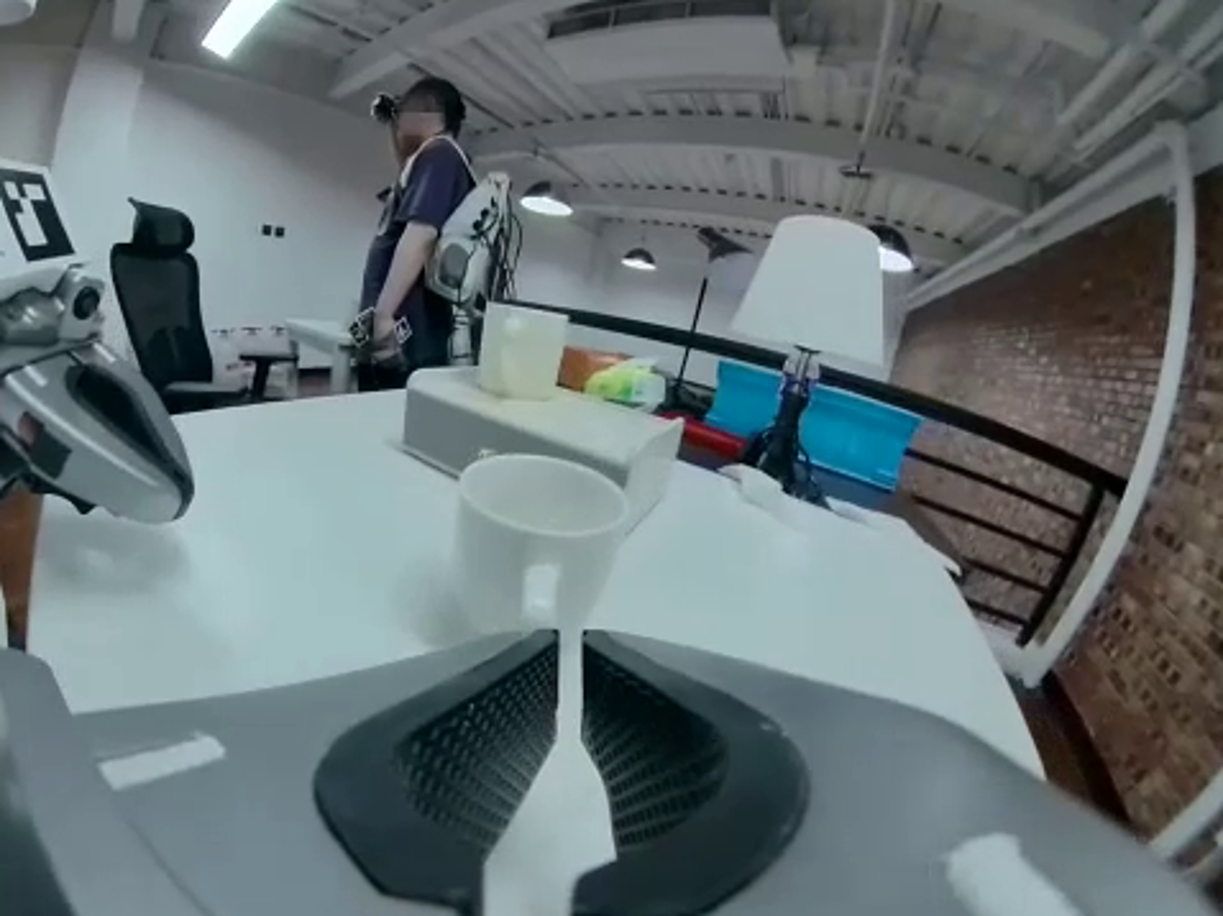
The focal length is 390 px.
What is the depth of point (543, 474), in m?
0.201
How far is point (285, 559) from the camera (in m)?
0.200
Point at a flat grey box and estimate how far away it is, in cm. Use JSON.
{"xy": [559, 431], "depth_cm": 29.6}
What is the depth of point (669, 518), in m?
0.351
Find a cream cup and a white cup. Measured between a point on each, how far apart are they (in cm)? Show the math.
Cream cup: pixel (518, 349), depth ≈ 35.7 cm
White cup: pixel (541, 538), depth ≈ 14.2 cm
Offset in the image plane ≈ 12.9 cm
Depth offset = 35.7 - 14.2 = 21.5 cm
Distance = sqrt(offset in the image plane^2 + depth offset^2) = sqrt(12.9^2 + 21.5^2) = 25.1 cm
